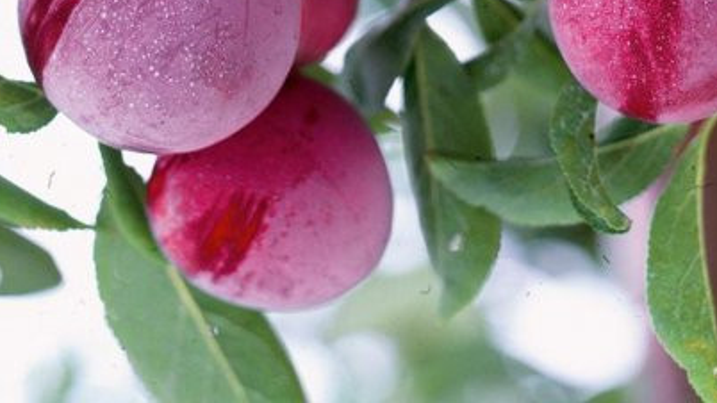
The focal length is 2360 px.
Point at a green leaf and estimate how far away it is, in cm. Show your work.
Pixel: (457, 134)
Edges: (425, 27), (464, 305)
Apparent span = √((464 - 425)² + (305 - 27)²) = 281 px
True span ≈ 5.7 cm
Depth = focal length × true span / apparent span = 2360 × 5.7 / 281 = 47.9 cm
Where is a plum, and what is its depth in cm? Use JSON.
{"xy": [157, 15], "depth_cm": 40.7}
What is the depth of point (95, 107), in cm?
40.9
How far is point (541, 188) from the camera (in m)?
0.452
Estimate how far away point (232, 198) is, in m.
0.450
